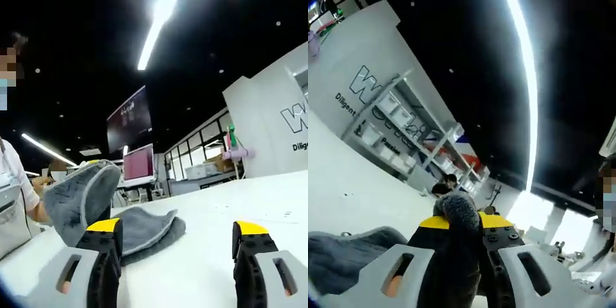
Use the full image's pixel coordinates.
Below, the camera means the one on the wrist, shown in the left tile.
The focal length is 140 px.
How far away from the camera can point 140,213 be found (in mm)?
380

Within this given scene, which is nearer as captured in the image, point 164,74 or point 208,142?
point 164,74

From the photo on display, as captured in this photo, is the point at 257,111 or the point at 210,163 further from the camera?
the point at 210,163

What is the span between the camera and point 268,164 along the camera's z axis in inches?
71.36

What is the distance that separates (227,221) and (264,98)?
2.74 meters

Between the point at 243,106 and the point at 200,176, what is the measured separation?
1.70 meters

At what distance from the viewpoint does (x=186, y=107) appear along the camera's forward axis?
3461mm

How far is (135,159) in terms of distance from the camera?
1059 millimetres

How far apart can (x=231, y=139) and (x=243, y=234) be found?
2575 millimetres

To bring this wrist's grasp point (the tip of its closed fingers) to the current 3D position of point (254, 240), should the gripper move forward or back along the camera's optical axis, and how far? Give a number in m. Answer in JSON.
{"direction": "back", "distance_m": 0.066}

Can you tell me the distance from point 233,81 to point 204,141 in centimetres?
254.1

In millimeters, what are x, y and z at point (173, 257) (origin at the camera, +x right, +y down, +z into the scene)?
(23, 157, 163)

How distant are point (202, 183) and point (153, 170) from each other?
160.9 cm

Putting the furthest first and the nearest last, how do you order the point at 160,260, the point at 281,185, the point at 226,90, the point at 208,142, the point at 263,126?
1. the point at 208,142
2. the point at 226,90
3. the point at 263,126
4. the point at 281,185
5. the point at 160,260

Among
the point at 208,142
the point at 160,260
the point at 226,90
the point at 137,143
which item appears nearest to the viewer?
the point at 160,260

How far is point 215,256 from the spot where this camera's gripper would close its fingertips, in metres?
0.10

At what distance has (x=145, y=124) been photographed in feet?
2.85

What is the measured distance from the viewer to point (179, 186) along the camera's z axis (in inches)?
108.31

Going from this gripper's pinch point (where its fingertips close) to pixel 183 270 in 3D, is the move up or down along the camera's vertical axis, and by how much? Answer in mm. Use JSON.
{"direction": "down", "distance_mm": 86}

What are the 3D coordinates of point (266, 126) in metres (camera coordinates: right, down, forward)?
(2.019, -0.547, 1.833)

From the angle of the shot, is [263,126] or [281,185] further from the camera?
[263,126]

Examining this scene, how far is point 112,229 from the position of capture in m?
0.09

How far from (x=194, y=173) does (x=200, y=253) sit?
2373mm

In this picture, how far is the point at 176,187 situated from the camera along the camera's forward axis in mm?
2840

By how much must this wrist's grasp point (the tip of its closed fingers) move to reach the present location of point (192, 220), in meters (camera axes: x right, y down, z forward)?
(0.066, 0.114, 0.196)

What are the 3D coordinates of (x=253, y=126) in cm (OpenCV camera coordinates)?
(187.1, -56.2, 206.4)

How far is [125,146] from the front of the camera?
1.04m
